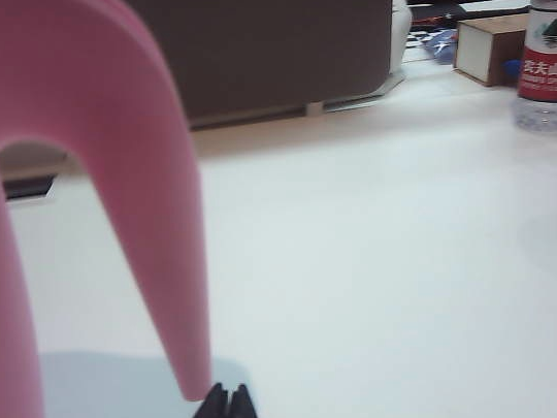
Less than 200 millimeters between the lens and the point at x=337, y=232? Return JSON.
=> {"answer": false}
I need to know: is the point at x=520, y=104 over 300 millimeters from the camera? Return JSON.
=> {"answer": true}
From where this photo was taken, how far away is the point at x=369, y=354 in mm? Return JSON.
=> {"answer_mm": 270}
